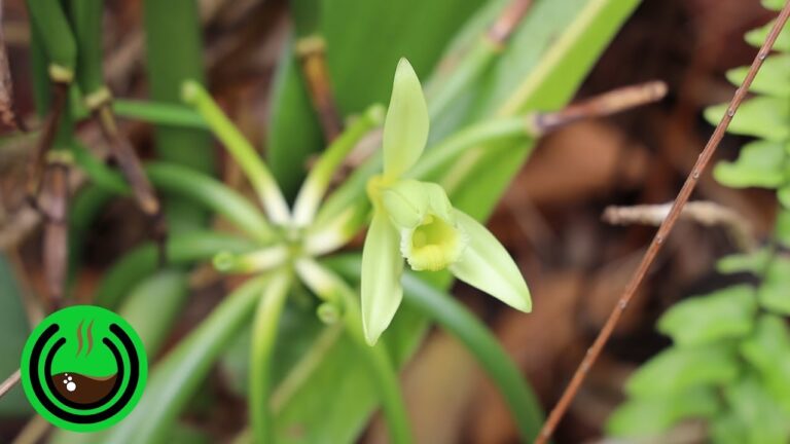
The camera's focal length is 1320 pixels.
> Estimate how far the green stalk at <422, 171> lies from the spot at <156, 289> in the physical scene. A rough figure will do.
10cm
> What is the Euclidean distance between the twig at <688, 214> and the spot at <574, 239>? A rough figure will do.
15cm
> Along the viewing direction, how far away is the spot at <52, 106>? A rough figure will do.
39cm
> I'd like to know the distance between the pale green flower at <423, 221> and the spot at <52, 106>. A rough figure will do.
13cm
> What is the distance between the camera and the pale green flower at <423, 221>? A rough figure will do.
32cm
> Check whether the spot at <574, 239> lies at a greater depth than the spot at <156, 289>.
yes
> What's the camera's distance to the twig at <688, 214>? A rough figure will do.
42cm
